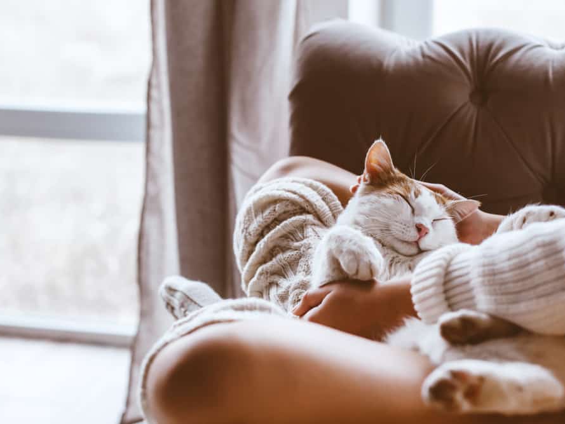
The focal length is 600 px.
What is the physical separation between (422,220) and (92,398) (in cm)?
124

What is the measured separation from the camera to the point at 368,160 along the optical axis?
851mm

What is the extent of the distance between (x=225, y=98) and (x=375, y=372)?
3.28ft

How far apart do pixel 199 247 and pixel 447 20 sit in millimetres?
798

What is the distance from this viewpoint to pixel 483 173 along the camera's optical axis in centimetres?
93

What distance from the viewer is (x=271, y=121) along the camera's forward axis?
141 centimetres

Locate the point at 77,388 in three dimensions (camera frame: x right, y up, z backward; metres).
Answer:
(-0.59, -0.50, -1.72)

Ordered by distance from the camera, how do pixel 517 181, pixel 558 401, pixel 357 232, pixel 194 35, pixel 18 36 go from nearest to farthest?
1. pixel 558 401
2. pixel 357 232
3. pixel 517 181
4. pixel 194 35
5. pixel 18 36

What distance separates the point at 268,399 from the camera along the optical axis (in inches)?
19.6

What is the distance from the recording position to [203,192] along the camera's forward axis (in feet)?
4.80

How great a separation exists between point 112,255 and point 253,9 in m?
1.02

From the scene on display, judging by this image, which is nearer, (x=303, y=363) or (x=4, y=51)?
(x=303, y=363)

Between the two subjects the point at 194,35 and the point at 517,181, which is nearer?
the point at 517,181

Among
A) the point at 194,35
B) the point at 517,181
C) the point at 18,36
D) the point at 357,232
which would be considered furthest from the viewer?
the point at 18,36

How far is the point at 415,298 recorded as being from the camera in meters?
0.62

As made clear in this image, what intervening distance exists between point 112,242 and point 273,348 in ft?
5.13

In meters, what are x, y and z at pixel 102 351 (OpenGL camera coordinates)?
(-0.57, -0.44, -1.91)

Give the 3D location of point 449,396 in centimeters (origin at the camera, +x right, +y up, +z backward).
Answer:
(13, -15, -47)

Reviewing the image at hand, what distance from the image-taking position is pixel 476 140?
0.95 meters

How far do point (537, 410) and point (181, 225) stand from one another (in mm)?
1094

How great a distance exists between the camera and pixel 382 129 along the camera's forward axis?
1.00 metres

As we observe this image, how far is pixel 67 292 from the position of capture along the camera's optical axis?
6.54 ft

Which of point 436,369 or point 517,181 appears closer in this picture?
point 436,369
